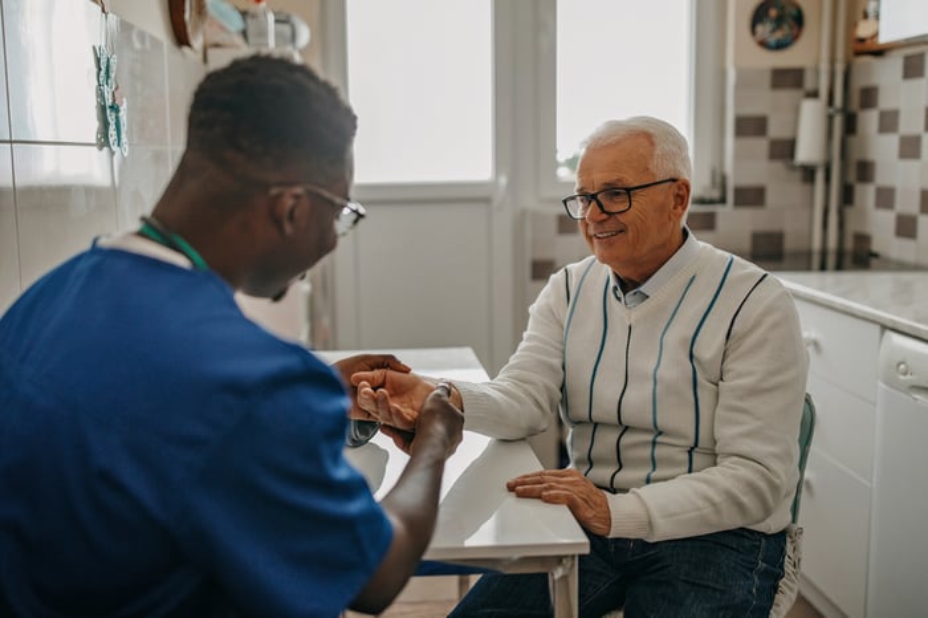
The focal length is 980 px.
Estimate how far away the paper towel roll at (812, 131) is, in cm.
349.6
